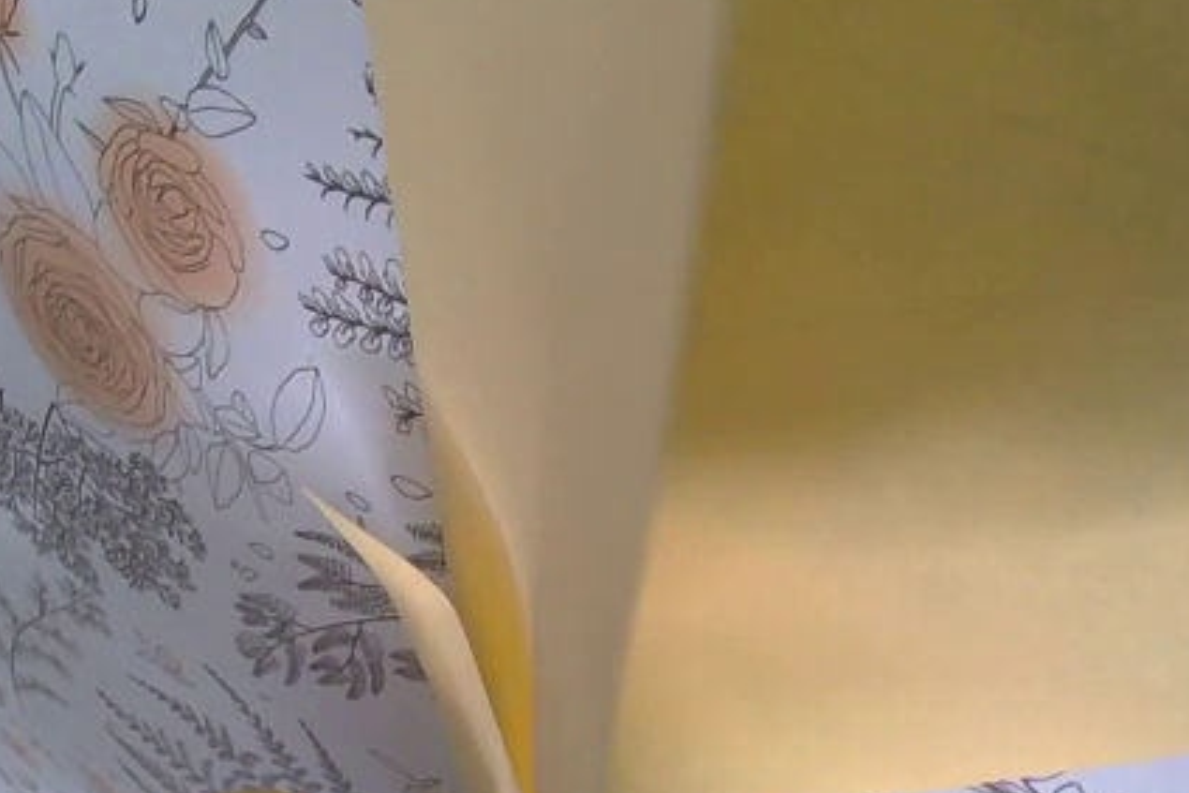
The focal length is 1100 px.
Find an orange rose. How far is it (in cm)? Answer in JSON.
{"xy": [77, 310], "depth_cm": 17.7}
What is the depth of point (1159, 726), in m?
0.10
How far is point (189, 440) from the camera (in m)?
0.18
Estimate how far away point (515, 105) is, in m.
0.10
